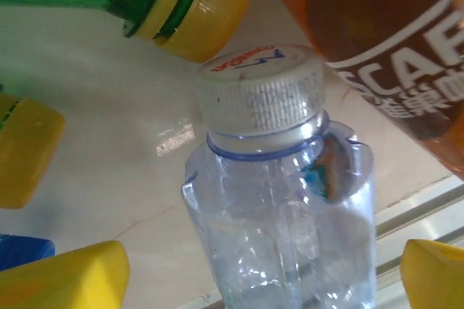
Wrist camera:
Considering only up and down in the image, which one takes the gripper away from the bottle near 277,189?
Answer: down
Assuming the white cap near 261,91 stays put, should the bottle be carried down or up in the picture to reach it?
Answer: up
